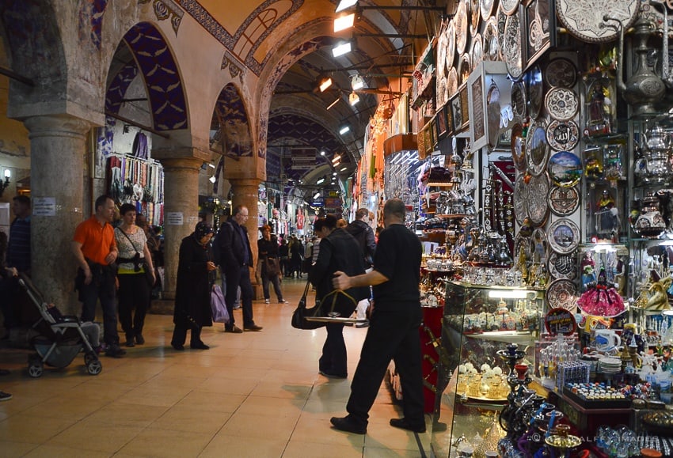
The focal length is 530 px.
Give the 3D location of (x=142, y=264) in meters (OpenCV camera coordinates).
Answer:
(-2.12, 0.39, 5.84)

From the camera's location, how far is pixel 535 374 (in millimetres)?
2809

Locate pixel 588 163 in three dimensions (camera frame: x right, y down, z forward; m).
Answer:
(1.59, -0.42, 3.37)

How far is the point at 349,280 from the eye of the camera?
3.36 meters

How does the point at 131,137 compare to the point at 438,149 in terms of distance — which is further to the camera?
the point at 131,137

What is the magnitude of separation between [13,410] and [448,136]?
4787 mm

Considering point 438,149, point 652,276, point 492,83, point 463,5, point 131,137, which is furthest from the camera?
point 131,137

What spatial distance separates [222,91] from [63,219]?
604cm

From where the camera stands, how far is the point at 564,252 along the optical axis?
348 centimetres

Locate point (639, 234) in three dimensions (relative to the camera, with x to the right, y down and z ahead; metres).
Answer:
(1.73, 0.03, 3.05)

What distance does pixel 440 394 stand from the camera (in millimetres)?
3178

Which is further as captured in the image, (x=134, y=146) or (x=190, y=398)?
(x=134, y=146)

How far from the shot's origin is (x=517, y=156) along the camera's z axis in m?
4.07

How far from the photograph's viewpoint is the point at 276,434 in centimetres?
339

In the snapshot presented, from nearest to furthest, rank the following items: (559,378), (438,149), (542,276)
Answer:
(559,378), (542,276), (438,149)

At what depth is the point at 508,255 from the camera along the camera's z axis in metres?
3.78

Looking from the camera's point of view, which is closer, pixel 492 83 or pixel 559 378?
pixel 559 378

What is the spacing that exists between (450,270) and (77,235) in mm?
3636

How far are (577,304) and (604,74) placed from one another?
4.56ft

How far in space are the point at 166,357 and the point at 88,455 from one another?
2.53 metres

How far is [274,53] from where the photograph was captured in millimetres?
11969

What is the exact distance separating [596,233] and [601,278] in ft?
1.55

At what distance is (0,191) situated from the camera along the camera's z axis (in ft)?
31.7
